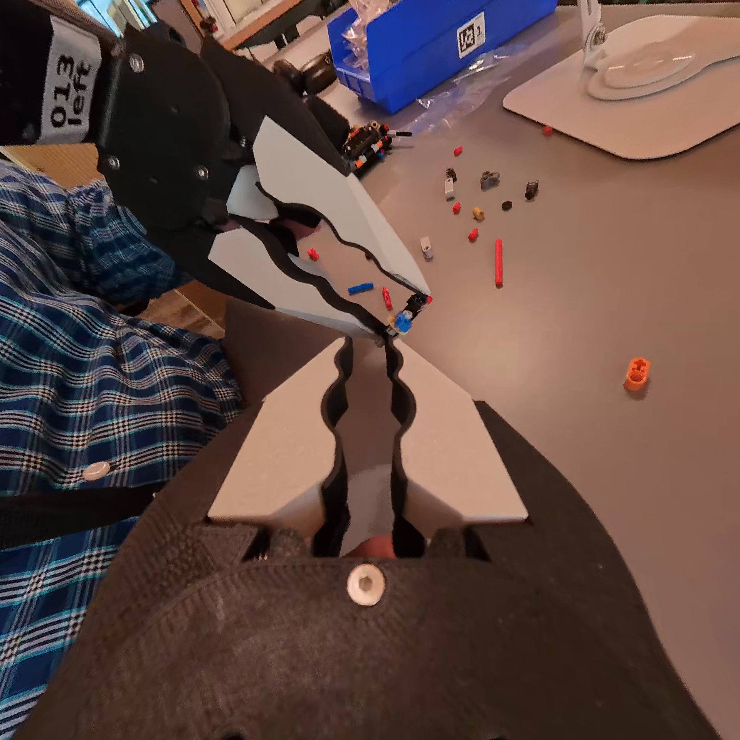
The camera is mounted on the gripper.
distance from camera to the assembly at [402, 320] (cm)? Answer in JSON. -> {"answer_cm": 15.0}
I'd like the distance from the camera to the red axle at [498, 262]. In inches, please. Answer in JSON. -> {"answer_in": 9.0}
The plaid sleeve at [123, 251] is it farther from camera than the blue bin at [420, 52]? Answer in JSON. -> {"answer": false}
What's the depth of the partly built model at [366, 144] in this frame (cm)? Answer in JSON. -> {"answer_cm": 38.7}
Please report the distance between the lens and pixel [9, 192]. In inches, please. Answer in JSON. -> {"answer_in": 9.5}
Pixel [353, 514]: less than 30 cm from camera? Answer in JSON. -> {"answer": true}
